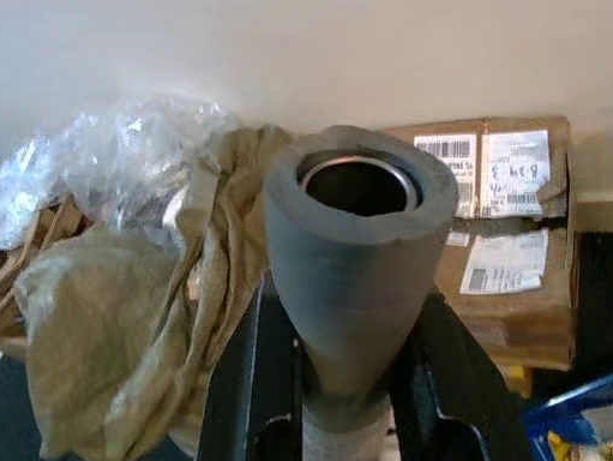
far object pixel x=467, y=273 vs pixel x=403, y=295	Pixel x=467, y=273.
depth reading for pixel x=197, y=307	684 millimetres.
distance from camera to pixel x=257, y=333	74 millimetres.
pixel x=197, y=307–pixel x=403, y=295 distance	651 millimetres.
